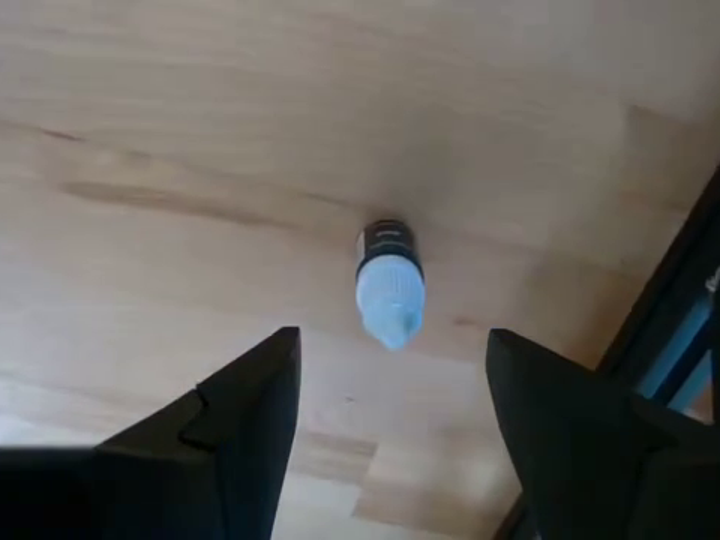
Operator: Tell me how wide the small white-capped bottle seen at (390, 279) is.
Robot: Somewhere near 1.7 cm.
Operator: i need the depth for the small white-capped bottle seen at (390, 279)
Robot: 12.1 cm, roughly.
